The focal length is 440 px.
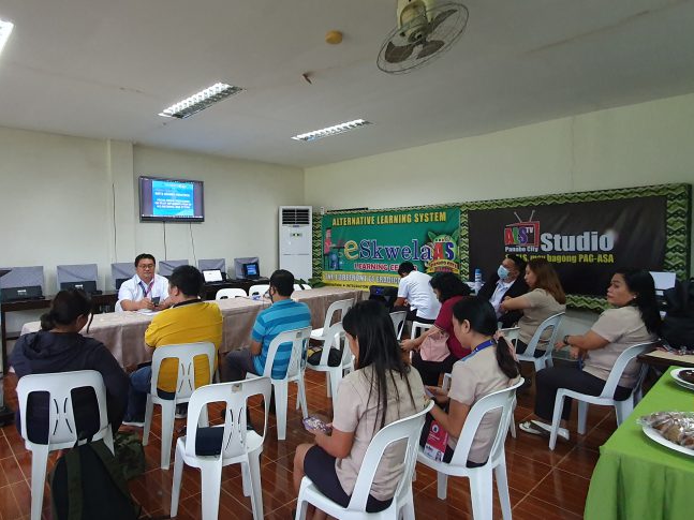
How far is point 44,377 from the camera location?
1847mm

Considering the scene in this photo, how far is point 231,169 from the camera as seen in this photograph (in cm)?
726

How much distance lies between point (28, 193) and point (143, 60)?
3032 mm

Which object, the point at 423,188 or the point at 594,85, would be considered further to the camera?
the point at 423,188

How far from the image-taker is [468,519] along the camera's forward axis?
2327 millimetres

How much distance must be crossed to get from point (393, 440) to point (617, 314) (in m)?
2.08

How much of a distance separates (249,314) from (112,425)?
80.2 inches

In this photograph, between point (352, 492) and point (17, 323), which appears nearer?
point (352, 492)

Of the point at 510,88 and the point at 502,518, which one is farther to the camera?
the point at 510,88

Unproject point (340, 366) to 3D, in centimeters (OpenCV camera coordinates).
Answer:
(-7, 84, 353)

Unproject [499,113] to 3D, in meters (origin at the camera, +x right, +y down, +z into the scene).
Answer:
(1.66, -1.65, 5.20)

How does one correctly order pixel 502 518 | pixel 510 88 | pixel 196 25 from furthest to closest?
1. pixel 510 88
2. pixel 196 25
3. pixel 502 518

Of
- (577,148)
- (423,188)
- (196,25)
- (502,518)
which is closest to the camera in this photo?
(502,518)

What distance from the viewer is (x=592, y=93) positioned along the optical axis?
467 centimetres

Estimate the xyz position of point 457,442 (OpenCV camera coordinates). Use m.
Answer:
(0.47, 0.80, 2.02)

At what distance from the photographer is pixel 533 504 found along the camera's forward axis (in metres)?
2.52

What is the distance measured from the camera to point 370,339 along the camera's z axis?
169 cm

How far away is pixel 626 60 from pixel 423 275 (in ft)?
8.31

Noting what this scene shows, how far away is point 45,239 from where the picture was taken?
516cm

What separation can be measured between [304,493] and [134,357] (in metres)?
2.21

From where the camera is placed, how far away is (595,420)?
3727mm

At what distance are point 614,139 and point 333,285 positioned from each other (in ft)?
14.9

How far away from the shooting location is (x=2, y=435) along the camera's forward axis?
2.92 metres
